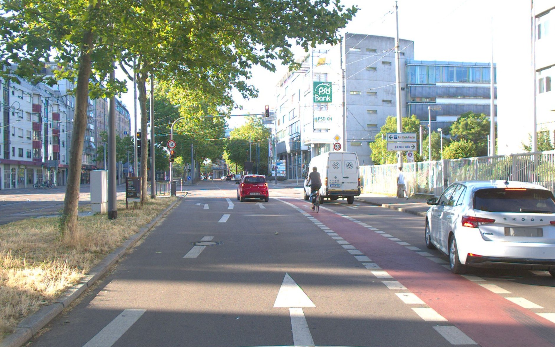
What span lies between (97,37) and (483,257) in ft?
23.5

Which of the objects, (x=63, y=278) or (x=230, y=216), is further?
(x=230, y=216)

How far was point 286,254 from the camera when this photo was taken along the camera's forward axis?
8956 mm

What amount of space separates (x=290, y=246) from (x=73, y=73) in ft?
19.8

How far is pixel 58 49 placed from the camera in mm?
8510

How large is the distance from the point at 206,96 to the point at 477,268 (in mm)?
18863

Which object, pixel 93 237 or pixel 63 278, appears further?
pixel 93 237

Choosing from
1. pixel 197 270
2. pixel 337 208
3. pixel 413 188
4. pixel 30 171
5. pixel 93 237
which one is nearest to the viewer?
pixel 197 270

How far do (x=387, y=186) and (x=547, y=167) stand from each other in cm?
1747

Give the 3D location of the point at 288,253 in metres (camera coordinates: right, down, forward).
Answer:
(0.21, 1.46, 9.08)

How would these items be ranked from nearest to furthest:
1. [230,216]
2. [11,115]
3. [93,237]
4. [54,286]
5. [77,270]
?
[54,286] < [77,270] < [93,237] < [230,216] < [11,115]

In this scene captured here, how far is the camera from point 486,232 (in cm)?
656

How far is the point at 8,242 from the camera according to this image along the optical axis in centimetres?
870

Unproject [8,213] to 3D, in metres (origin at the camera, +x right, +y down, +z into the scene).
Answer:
(-12.24, 1.72, 21.74)

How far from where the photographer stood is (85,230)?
34.5 feet

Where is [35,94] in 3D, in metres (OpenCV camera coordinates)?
(-38.72, -12.00, 76.41)

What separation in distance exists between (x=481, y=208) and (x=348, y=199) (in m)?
19.0

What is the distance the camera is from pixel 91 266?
23.5 ft

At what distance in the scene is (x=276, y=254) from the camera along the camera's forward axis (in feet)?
29.6

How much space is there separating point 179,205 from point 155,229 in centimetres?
957

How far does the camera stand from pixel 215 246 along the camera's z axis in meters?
9.97

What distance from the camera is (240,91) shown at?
21571 mm

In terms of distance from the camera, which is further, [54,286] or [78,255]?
[78,255]
